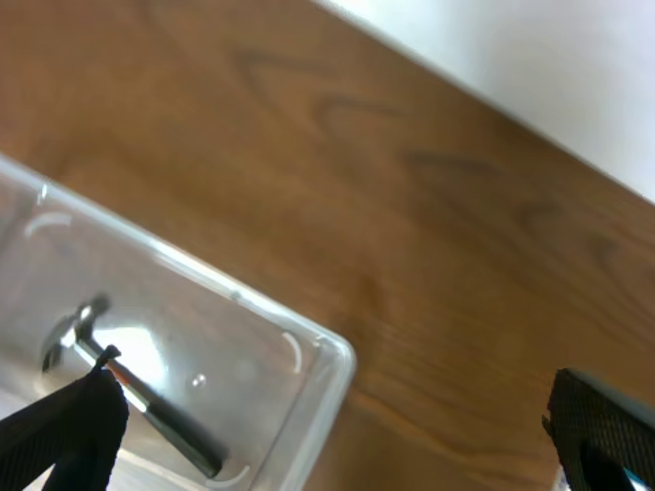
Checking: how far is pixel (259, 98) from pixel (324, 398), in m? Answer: roughly 0.296 meters
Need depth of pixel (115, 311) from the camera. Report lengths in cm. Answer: 39.4 centimeters.
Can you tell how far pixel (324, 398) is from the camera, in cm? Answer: Pixel (324, 398) sits about 40.9 centimeters away.
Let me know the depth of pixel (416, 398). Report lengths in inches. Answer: Its depth is about 16.6 inches.
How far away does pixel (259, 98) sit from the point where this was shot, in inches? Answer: 17.3 inches, roughly.
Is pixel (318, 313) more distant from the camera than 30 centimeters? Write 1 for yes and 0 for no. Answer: 1
